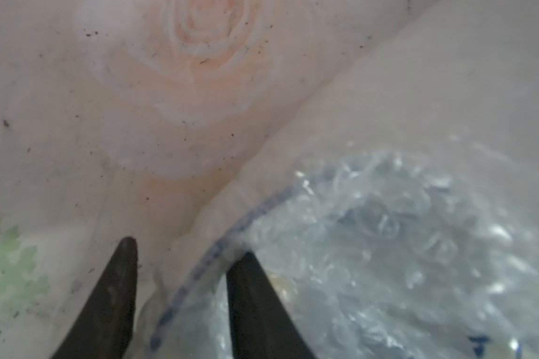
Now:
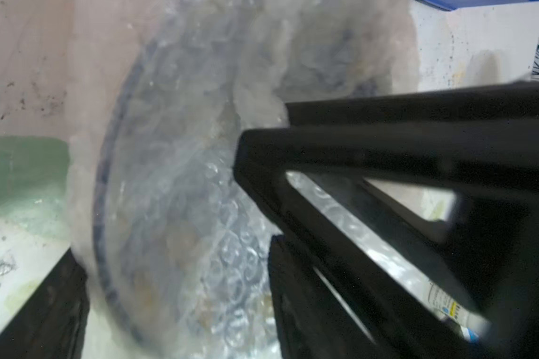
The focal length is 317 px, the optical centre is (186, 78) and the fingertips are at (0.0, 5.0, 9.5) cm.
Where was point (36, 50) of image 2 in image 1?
[108, 236]
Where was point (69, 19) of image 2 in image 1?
[136, 196]
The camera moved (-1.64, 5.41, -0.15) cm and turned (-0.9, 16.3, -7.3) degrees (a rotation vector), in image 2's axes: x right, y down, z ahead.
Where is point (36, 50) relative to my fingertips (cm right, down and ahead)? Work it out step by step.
Match in image 1: (108, 236)
Lens distortion: small
Corrected for the turn = (108, 236) rotated by (0.9, -16.3, 7.3) degrees = (-20, 231)
Parallax in y = 231 - 50 = 181 px
Pixels from centre = 231 - 78 = 153 px
Depth = (focal length * move down - pixels from centre * move ahead) / parallax = (317 * 5.41 - 153 * (-0.15)) / 181 = (1714.97 - (-22.95)) / 181 = 1737.92 / 181 = 9.6 cm
Right of the camera = (x - centre x) * depth / focal length = (36 - 186) * 9.6 / 317 = -4.5 cm
Down from the camera = (y - centre y) * depth / focal length = (50 - 78) * 9.6 / 317 = -0.8 cm
Offset = (right, down, depth) - fingertips = (-4.5, -0.8, 9.6) - (0.0, 5.0, 9.5) = (-4.5, -5.8, 0.1) cm
Is that point where the fingertips would close? no
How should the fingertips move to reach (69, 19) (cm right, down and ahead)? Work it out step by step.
Match in image 1: (136, 196)
Lens distortion: small
Corrected for the turn = (136, 196) rotated by (0.9, -16.3, 7.3) degrees = (21, 188)
Parallax in y = 188 - 19 = 169 px
Pixels from centre = 188 - 78 = 110 px
Depth = (focal length * move down - pixels from centre * move ahead) / parallax = (317 * 5.41 - 110 * (-0.15)) / 169 = (1714.97 - (-16.5)) / 169 = 1731.47 / 169 = 10.2 cm
Right of the camera = (x - centre x) * depth / focal length = (69 - 186) * 10.2 / 317 = -3.8 cm
Down from the camera = (y - centre y) * depth / focal length = (19 - 78) * 10.2 / 317 = -1.9 cm
Offset = (right, down, depth) - fingertips = (-3.8, -1.9, 10.2) - (0.0, 5.0, 9.5) = (-3.8, -6.9, 0.7) cm
Is that point where the fingertips would close? no
